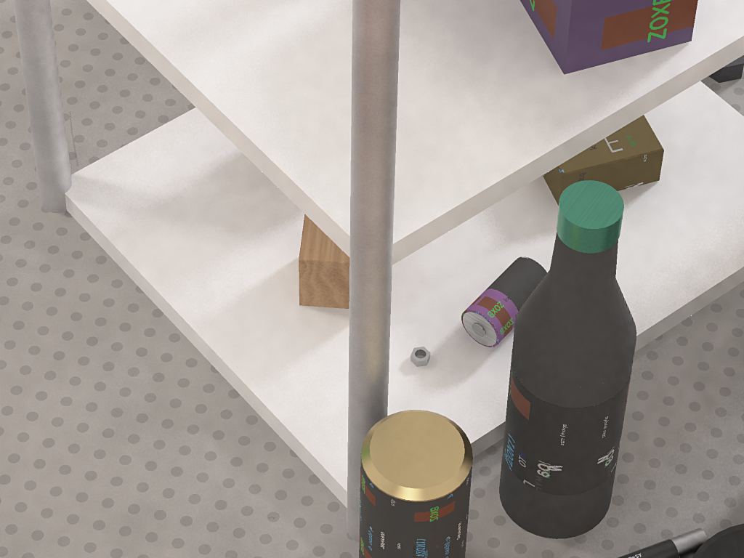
Estimate the distance that separates pixel (222,138) and the battery at (502,302). In meters, please. Answer: 0.22
Depth estimate for the bottle at (569,375), please. In meters, please. Answer: 1.15
What distance is the nut at (420,352) from the camera at in meters? Answer: 1.31
Report the depth value at pixel (472,106). In meters, please. Answer: 1.15
Can you tell how far the battery at (502,302) is from the camera in meters? Answer: 1.31
